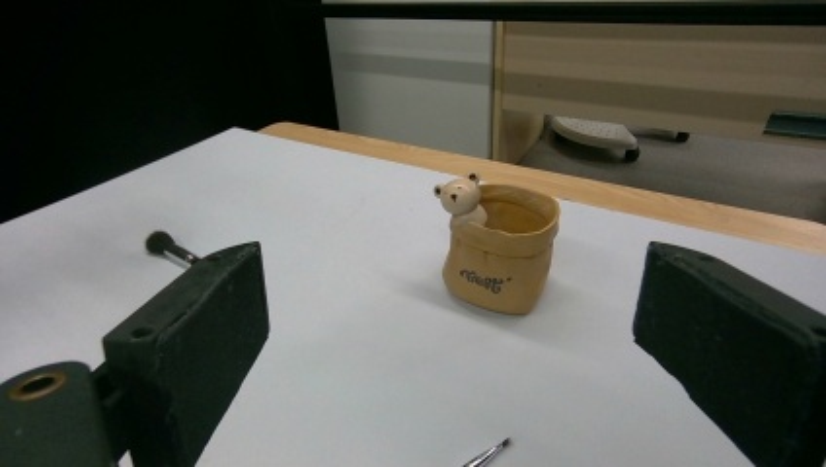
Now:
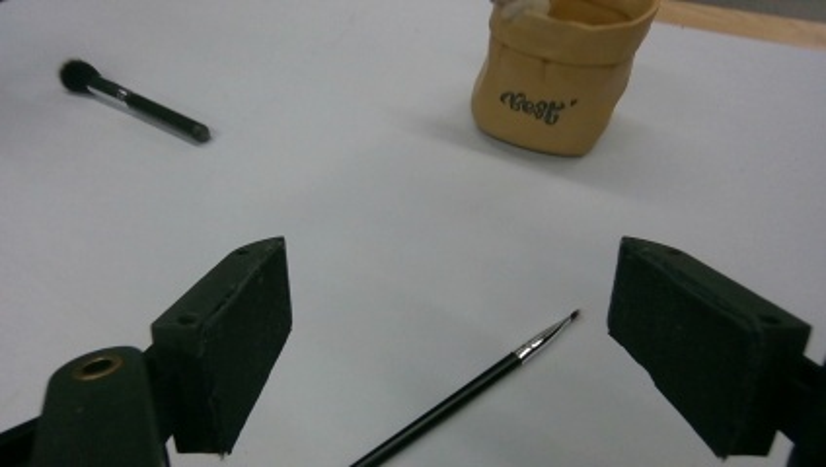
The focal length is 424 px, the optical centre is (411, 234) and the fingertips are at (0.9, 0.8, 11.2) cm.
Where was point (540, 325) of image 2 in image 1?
[480, 447]
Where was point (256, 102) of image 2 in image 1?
[285, 263]
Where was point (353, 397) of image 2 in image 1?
out of view
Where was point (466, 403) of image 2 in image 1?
out of view
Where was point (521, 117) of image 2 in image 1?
[475, 287]
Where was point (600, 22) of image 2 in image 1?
[518, 231]
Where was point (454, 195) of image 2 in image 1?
[426, 344]
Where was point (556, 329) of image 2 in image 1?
[489, 454]
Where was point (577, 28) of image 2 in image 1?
[502, 234]
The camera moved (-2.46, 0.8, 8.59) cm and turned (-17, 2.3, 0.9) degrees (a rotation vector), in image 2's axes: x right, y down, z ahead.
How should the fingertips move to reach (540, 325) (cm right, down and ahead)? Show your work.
Same point in image 1: (480, 447)
Lens distortion: small
Without the rotation = (480, 447) rotated by (17, -2.3, -0.9) degrees = (459, 305)
Shift in x = 459 - 540 = -81 px
Pixels from centre = 459 - 411 = 48 px
Depth = (focal length * move right - pixels from centre * move ahead) / shift = (424 * (-2.46) - 48 * 8.59) / (-81) = (-1043.04 - 412.32) / (-81) = -1455.36 / (-81) = 18.0 cm
Right of the camera = (x - centre x) * depth / focal length = (540 - 411) * 18.0 / 424 = 5.5 cm
Down from the camera = (y - centre y) * depth / focal length = (325 - 234) * 18.0 / 424 = 3.9 cm
From the fingertips = (right, down, depth) - fingertips = (5.5, 3.9, 18.0) - (0.9, 0.8, 11.2) = (4.6, 3.1, 6.8) cm
Is that point where the fingertips would close? no
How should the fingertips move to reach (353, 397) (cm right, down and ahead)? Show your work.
Same point in image 1: out of view, so can't triangulate
Depth by eye ~ 16.6 cm
Right of the camera = (x - centre x) * depth / focal length = (353 - 411) * 16.6 / 424 = -2.3 cm
Down from the camera = (y - centre y) * depth / focal length = (397 - 234) * 16.6 / 424 = 6.4 cm
From the fingertips = (right, down, depth) - fingertips = (-2.3, 6.4, 16.6) - (0.9, 0.8, 11.2) = (-3.2, 5.6, 5.4) cm
Is that point where the fingertips would close? no
